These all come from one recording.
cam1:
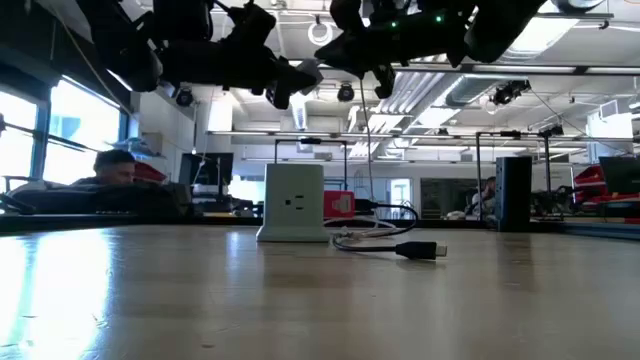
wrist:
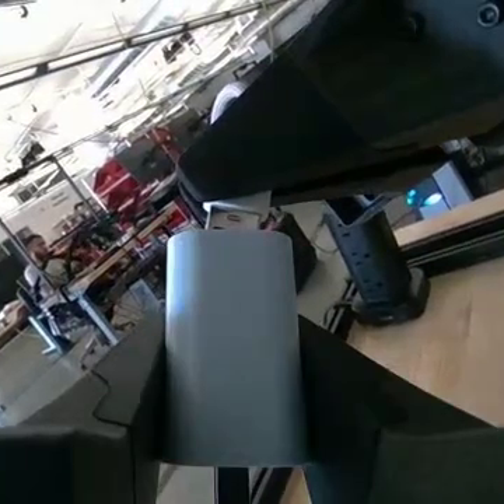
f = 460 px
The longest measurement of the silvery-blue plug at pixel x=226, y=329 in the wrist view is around 1.7 in.
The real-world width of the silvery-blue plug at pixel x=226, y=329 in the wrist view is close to 1.0 in.
